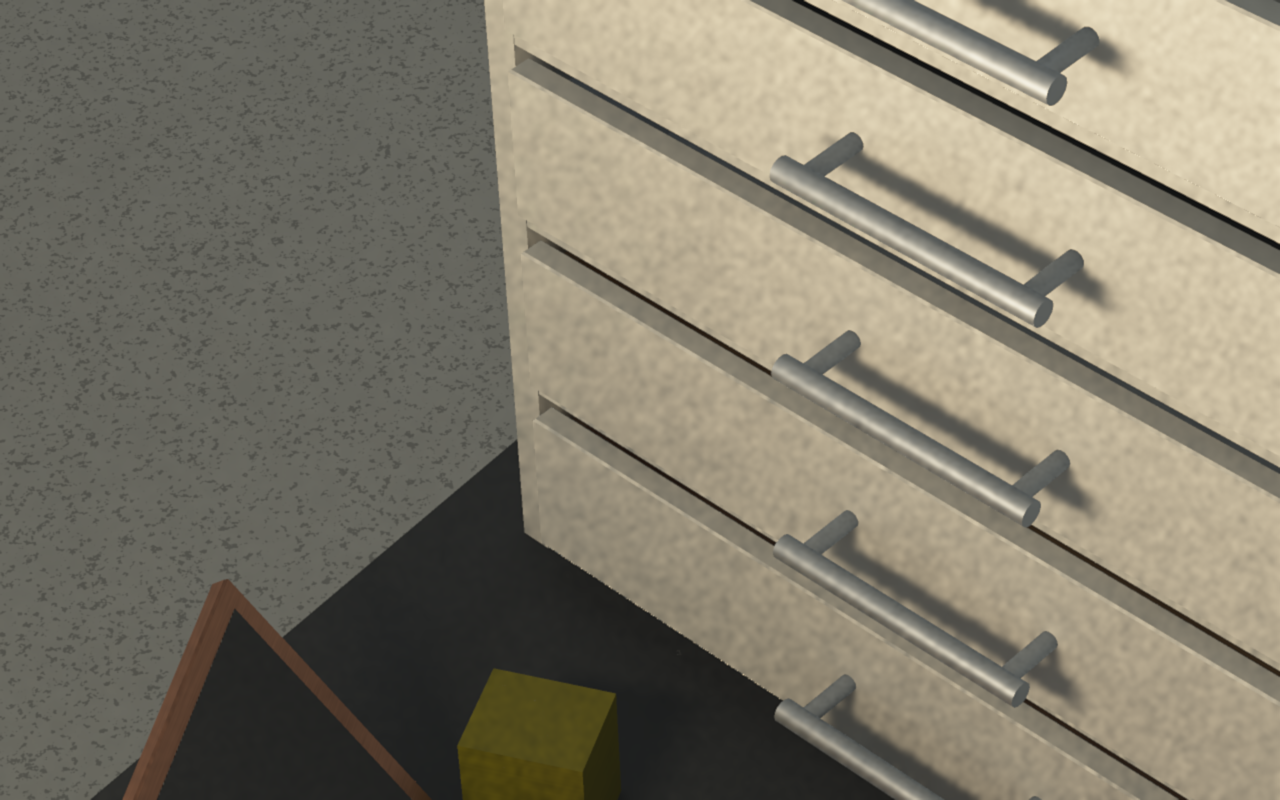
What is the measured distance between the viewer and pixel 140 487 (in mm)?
2915

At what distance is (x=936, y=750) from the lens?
1.431 meters

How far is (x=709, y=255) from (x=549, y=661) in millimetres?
257

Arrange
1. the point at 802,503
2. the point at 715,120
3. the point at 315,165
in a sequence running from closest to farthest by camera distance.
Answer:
the point at 715,120 < the point at 802,503 < the point at 315,165

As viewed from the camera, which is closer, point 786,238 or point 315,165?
point 786,238

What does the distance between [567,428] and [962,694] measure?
0.228m

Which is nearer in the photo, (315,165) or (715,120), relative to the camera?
(715,120)

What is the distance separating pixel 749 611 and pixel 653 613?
7.1cm

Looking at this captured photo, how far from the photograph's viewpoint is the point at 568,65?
1386 millimetres

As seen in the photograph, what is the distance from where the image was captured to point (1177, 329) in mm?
1189

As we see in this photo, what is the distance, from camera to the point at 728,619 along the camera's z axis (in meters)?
1.494

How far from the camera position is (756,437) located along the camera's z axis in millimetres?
1406

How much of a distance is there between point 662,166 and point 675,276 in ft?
0.175

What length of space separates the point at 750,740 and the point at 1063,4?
0.462 meters

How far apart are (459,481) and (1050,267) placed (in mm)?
1737

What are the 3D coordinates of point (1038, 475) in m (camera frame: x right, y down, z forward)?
(0.144, 0.027, 1.260)

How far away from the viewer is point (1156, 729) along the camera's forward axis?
4.317 feet

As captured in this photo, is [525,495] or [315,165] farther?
[315,165]

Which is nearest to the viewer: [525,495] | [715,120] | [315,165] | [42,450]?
[715,120]

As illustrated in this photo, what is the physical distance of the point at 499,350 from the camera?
119.28 inches

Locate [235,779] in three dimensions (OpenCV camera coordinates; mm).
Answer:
(-152, 142, 1306)

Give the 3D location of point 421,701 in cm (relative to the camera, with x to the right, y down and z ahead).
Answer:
(-9.6, 13.2, 152.7)

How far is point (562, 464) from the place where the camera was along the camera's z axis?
60.05 inches
